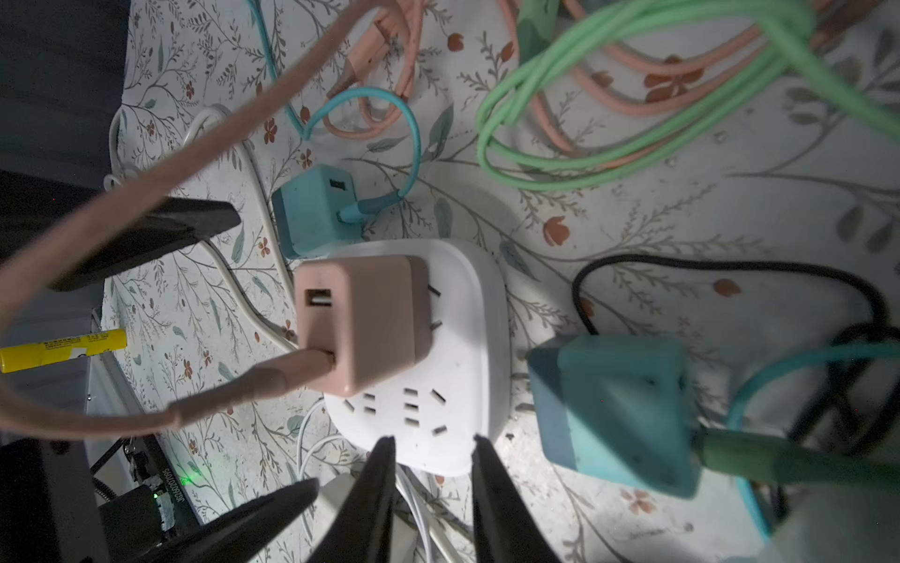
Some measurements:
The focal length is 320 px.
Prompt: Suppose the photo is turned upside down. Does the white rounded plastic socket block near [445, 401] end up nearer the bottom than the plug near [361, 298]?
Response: No

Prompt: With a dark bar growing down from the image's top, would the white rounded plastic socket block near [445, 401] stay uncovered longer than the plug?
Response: Yes

